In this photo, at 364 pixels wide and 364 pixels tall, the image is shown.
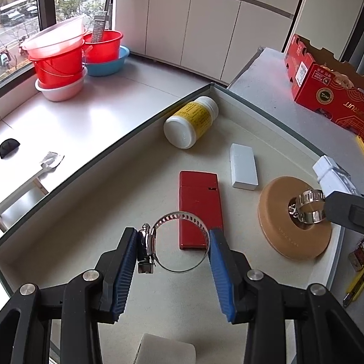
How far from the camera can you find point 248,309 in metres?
0.07

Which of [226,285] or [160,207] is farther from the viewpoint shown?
[160,207]

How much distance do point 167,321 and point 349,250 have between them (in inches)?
8.30

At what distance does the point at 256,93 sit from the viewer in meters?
0.33

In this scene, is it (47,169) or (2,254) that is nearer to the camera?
(2,254)

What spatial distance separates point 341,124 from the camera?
0.34m

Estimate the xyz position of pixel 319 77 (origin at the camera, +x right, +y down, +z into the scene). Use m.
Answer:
(0.237, -0.176, 0.289)

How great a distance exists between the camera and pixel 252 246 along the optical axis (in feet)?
0.56

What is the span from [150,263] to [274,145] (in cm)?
20.6

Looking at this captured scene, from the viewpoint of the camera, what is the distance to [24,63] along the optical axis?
0.95 meters

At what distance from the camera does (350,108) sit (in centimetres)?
30.0

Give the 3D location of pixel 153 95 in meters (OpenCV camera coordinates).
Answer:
(-0.158, -0.497, 1.185)

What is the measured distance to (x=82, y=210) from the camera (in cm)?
16.4

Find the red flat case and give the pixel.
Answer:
[199, 210]

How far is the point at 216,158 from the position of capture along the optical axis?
0.22 metres

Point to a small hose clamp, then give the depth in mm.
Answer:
(309, 206), 166 mm

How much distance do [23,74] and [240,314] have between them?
145.8cm

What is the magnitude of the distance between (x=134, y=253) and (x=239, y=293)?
0.06 meters

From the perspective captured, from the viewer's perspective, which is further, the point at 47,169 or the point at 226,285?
the point at 47,169
